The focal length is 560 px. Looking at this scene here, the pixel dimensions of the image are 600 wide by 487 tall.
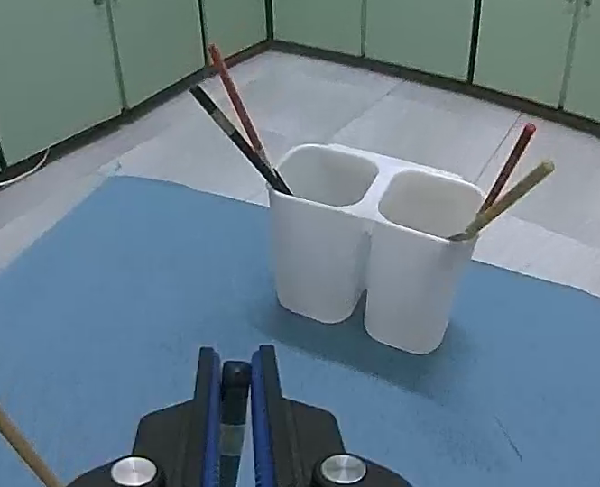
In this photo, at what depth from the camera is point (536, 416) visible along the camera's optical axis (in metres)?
0.371

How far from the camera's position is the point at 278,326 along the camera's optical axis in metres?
0.443

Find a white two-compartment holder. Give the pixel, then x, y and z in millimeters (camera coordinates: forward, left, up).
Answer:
(365,252), at (390, -47, -7)

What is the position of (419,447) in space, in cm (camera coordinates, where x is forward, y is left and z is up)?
(35.6, -8.4, -13.9)

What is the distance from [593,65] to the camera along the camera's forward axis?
5.466 ft

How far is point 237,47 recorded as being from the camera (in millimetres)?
2226

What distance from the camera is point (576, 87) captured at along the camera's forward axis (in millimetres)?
1747

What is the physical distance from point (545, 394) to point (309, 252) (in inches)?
8.42

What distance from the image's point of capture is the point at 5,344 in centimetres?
41.7

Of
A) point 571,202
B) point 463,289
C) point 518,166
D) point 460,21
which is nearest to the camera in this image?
point 463,289

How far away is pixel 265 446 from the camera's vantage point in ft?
0.300

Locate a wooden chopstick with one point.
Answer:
(515, 195)

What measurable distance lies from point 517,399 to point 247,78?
1.965 m

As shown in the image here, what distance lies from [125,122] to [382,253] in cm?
167.5

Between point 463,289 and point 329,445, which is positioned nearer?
point 329,445

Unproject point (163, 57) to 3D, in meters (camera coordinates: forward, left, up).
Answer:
(1.884, 0.485, 0.676)

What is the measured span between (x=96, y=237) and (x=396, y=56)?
6.041 feet

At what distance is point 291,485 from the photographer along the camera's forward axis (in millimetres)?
81

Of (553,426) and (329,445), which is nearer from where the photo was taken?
(329,445)
